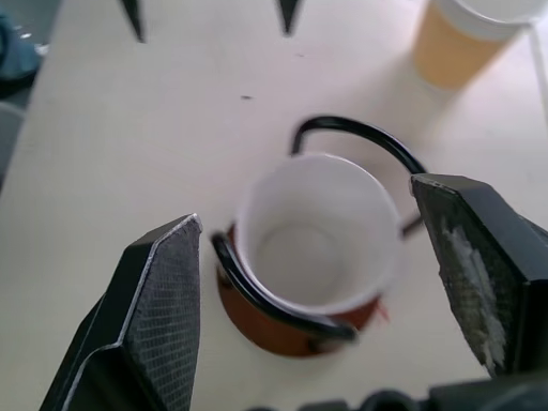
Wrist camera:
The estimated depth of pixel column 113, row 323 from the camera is 0.06 meters.
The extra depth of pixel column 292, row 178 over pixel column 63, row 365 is 0.15 meters.
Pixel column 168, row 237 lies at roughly 0.08 meters from the camera.
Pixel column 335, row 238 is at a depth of 0.27 meters.
